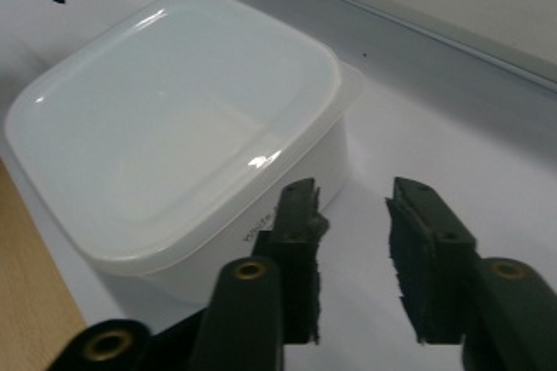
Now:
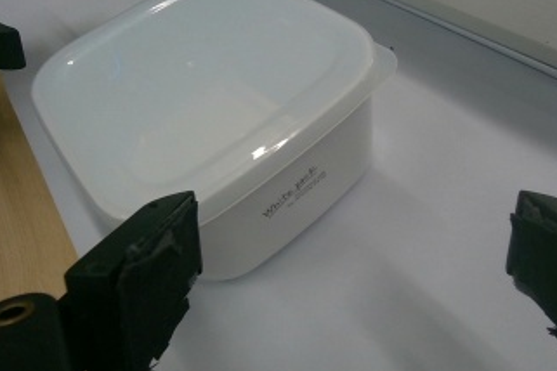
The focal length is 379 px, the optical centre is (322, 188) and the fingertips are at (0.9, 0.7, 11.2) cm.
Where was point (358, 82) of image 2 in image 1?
[327, 106]
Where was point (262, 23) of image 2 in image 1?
[233, 46]
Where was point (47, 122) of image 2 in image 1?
[22, 161]
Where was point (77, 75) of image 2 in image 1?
[48, 111]
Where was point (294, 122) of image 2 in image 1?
[278, 140]
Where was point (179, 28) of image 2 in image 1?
[150, 56]
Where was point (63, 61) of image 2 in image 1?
[33, 98]
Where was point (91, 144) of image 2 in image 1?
[69, 185]
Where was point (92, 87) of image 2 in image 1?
[65, 124]
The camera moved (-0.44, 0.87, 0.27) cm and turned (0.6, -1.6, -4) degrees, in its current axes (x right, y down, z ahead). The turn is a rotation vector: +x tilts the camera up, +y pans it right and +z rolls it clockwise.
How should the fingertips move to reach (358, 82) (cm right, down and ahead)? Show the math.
In image 1: (327, 106)
Lens distortion: small
Corrected for the turn = (327, 106) rotated by (-0.6, 1.6, 4) degrees = (343, 111)
Shift in y = 111 - 82 = 29 px
Pixels from centre = 111 - 188 = -77 px
Depth = (focal length × move down - pixels from centre × move ahead) / shift = (379 × 0.87 - (-77) × 0.27) / 29 = (329.73 - (-20.79)) / 29 = 350.52 / 29 = 12.1 cm
Right of the camera = (x - centre x) × depth / focal length = (358 - 322) × 12.1 / 379 = 1.1 cm
Down from the camera = (y - centre y) × depth / focal length = (82 - 188) × 12.1 / 379 = -3.4 cm
Offset = (right, down, depth) - fingertips = (1.1, -3.4, 12.1) - (0.9, 0.7, 11.2) = (0.2, -4.1, 0.9) cm
Would the fingertips close on that exact spot? no
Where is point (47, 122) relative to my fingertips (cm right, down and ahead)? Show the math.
In image 1: (22, 161)
Lens distortion: small
Corrected for the turn = (22, 161) rotated by (-0.6, 1.6, 4) degrees = (42, 145)
Shift in y = 145 - 122 = 23 px
Pixels from centre = 145 - 188 = -43 px
Depth = (focal length × move down - pixels from centre × move ahead) / shift = (379 × 0.87 - (-43) × 0.27) / 23 = (329.73 - (-11.61)) / 23 = 341.34 / 23 = 14.8 cm
Right of the camera = (x - centre x) × depth / focal length = (47 - 322) × 14.8 / 379 = -10.7 cm
Down from the camera = (y - centre y) × depth / focal length = (122 - 188) × 14.8 / 379 = -2.6 cm
Offset = (right, down, depth) - fingertips = (-10.7, -2.6, 14.8) - (0.9, 0.7, 11.2) = (-11.6, -3.3, 3.6) cm
Would the fingertips close on that exact spot? no
